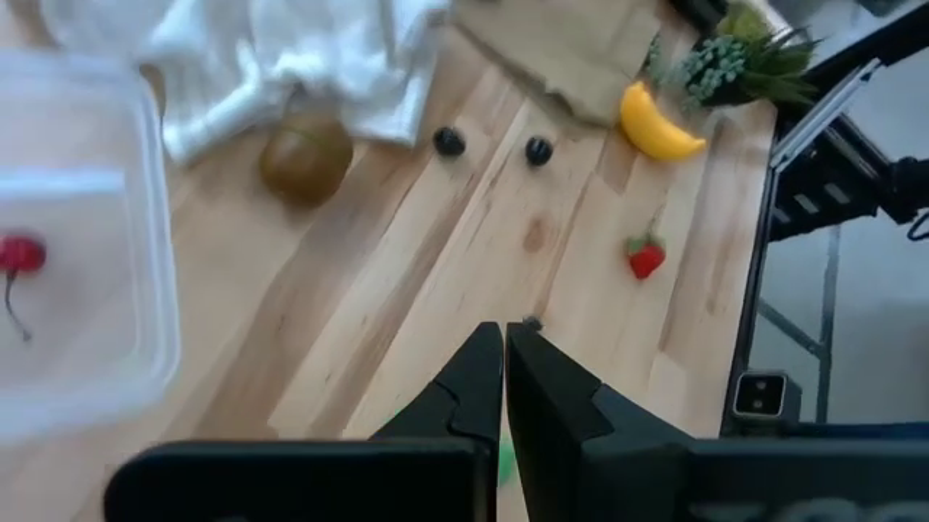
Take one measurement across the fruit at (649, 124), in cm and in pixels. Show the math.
Real size ≈ 9.0 cm
Edges: (622, 99), (686, 157)
Size in the image = √((686 − 622)² + (157 − 99)²) = 86 px
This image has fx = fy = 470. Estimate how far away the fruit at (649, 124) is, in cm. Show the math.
Depth = focal length × real size / size in the image = 470 × 9.0 / 86 = 49.2 cm
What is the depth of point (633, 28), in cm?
54.4
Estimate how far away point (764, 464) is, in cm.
3.5
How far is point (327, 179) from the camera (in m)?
0.30
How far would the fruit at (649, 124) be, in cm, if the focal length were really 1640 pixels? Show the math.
Depth = focal length × real size / size in the image = 1640 × 9.0 / 86 = 171.6 cm
